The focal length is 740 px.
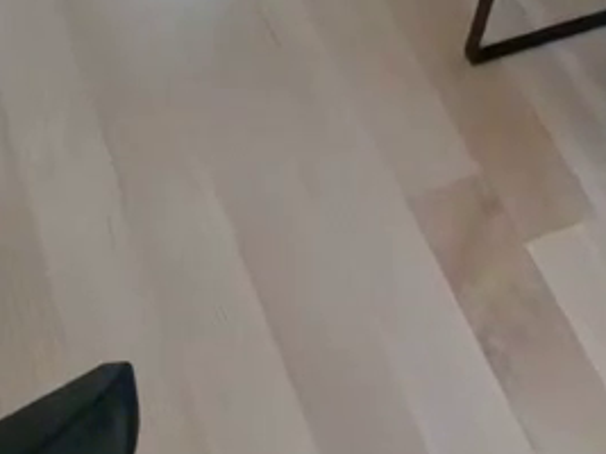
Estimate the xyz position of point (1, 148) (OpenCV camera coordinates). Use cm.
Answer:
(-16.5, -4.2, 41.1)

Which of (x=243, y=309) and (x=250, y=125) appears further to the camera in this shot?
(x=250, y=125)

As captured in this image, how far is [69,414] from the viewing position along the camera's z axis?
8.3cm

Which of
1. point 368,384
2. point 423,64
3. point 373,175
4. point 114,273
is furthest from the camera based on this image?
point 423,64

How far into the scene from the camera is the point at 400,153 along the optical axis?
41.3cm

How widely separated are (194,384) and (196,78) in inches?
7.27

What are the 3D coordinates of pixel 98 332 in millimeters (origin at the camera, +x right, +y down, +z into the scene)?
(-99, 52, 359)

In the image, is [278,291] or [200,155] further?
[200,155]

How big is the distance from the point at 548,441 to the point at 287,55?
0.261 m

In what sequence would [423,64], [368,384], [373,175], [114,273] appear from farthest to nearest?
[423,64], [373,175], [114,273], [368,384]

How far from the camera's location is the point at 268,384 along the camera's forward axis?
347 mm

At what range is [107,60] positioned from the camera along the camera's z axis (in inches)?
17.45

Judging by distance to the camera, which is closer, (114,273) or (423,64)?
(114,273)

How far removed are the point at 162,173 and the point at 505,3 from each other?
241mm

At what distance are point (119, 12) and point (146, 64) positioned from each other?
0.150ft

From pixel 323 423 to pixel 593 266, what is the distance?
0.164m

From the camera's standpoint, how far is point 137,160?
1.341ft

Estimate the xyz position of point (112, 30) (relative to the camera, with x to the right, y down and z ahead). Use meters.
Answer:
(-0.114, -0.117, 0.454)

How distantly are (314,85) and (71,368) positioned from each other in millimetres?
208

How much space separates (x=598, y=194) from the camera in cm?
40.3

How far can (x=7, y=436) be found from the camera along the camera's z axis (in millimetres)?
77

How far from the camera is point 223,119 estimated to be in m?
0.423

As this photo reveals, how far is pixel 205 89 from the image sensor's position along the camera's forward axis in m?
0.433
